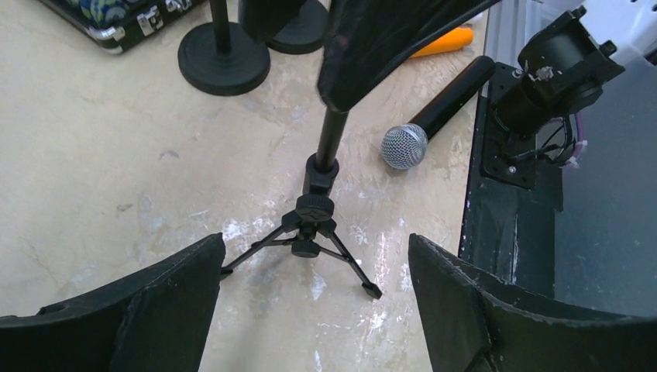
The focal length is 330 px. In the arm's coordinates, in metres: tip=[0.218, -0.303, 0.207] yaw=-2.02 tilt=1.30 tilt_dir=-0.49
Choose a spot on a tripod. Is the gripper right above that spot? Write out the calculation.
Tripod: at (308, 220)
Where the gripper would land: (292, 301)
Offset right in the image ≈ 0.003 m
Offset up in the image ≈ 0.038 m
Image right, in the arm's axes = (cos(yaw), sin(yaw)) = (cos(-2.02), sin(-2.02)) = (-0.434, -0.901)
Image up, in the arm's axes = (-sin(yaw), cos(yaw)) = (0.901, -0.434)
Move = offset right * image right + offset up * image up = 0.003 * (-0.434, -0.901) + 0.038 * (0.901, -0.434) = (0.033, -0.019) m
New position = tip + move = (0.218, -0.303) + (0.033, -0.019) = (0.251, -0.322) m
Length of the move = sqrt(0.033^2 + (-0.019)^2) = 0.038 m
Lined up (within 0.02 m)? 0.038 >= 0.02, so no
